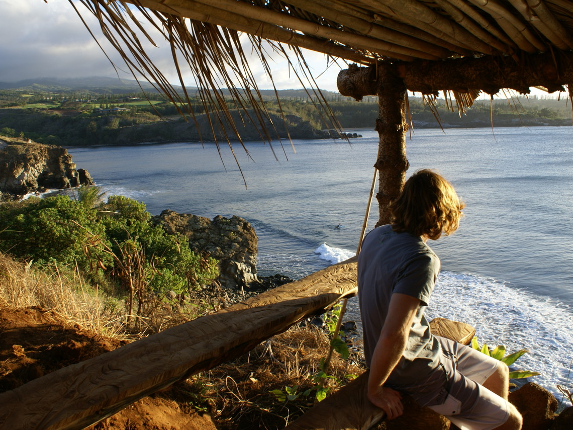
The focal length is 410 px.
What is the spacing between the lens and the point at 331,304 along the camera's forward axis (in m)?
2.50

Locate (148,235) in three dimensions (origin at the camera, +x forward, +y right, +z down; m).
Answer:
(7.48, -2.52, 0.37)

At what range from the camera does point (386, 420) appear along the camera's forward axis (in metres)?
2.07

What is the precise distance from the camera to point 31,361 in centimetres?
195

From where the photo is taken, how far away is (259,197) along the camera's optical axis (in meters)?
20.4

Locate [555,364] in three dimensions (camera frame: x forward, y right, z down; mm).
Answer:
(6096, 3951, 2204)

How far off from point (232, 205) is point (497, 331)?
1365 cm

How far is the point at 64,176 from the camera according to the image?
21.3 m

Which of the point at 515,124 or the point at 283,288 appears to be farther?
the point at 515,124

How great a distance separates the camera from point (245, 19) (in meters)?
1.61

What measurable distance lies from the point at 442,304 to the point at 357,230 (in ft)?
21.2

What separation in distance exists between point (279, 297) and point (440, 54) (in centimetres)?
165

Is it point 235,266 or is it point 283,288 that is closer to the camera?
point 283,288

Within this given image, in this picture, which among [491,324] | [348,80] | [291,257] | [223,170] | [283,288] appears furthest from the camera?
[223,170]

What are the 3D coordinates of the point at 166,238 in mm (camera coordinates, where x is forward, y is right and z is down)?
(7824, -2291, 443)

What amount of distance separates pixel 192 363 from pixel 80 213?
17.6 ft

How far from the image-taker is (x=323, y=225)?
1498cm

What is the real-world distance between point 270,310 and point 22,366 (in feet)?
3.89

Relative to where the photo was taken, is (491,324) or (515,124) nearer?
(491,324)

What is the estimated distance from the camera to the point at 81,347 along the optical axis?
84.0 inches

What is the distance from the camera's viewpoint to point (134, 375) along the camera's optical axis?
55.7 inches

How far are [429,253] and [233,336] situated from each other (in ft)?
2.89

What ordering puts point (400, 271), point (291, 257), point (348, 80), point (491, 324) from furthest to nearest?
point (291, 257)
point (491, 324)
point (348, 80)
point (400, 271)
